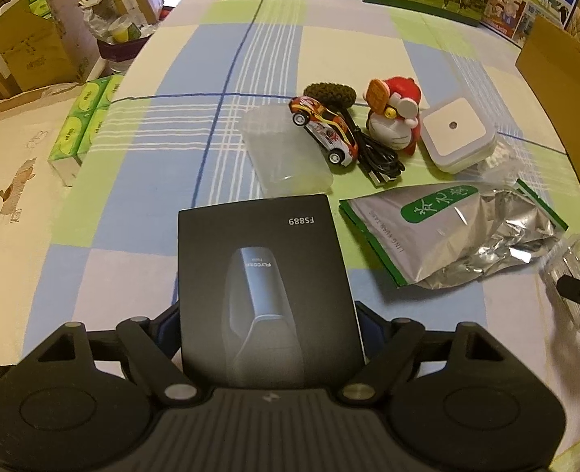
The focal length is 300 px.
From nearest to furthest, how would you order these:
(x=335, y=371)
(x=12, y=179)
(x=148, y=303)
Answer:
(x=335, y=371) → (x=148, y=303) → (x=12, y=179)

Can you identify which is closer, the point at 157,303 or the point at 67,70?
the point at 157,303

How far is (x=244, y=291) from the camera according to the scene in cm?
12.7

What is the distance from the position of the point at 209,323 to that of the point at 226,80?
0.846 feet

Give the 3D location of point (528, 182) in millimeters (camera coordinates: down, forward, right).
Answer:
(-55, 251, 260)

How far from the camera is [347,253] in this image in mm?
202

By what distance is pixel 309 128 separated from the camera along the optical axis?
0.694 feet

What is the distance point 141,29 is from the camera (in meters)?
0.716

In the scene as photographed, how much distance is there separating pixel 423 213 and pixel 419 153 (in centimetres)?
10.0

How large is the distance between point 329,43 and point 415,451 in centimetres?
40.4

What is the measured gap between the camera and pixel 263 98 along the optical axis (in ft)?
0.890

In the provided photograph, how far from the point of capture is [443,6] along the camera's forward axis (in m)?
0.404

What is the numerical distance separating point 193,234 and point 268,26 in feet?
1.139

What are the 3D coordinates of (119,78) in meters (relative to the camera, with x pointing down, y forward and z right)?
(-0.369, 0.557, -0.394)

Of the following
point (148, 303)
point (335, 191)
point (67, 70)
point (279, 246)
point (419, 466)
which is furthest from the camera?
point (67, 70)

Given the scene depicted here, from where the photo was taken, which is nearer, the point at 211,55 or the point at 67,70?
the point at 211,55

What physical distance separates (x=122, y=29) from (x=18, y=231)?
2.204 ft

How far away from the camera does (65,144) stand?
462 mm

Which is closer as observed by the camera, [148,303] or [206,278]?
[206,278]

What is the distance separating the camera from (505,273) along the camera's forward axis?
0.655ft

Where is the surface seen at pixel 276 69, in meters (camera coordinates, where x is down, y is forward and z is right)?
(-0.180, 0.295, -0.012)

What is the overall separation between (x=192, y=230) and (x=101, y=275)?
9.8 centimetres

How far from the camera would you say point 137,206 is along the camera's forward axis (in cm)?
20.9
